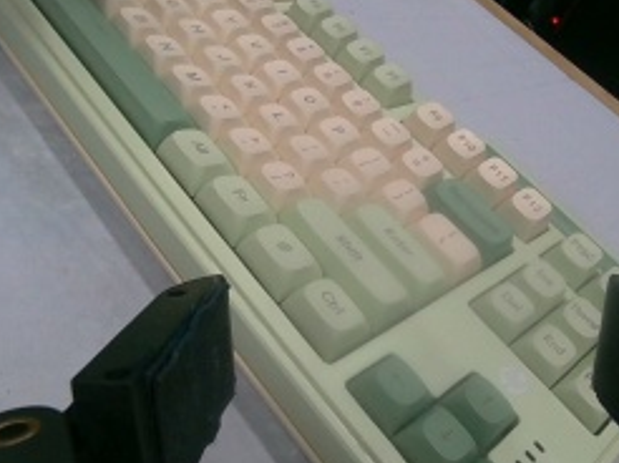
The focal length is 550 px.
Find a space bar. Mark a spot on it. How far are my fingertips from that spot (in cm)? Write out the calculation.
Where the fingertips would meet: at (414, 326), depth ≈ 11.2 cm
Space bar: at (144, 99), depth ≈ 18.4 cm
Forward = object depth - fingertip depth = 18.4 - 11.2 = 7.2 cm
Right of the fingertips ≈ -8.5 cm
Down from the fingertips ≈ -7.2 cm
Total distance = √(forward² + right² + down²) = √(7.2² + (-8.5)² + (-7.2)²) = 13.3 cm
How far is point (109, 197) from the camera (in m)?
0.188
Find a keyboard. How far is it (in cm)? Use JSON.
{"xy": [303, 182], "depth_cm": 18.5}
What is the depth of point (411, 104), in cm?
24.8
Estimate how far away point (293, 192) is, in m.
0.180
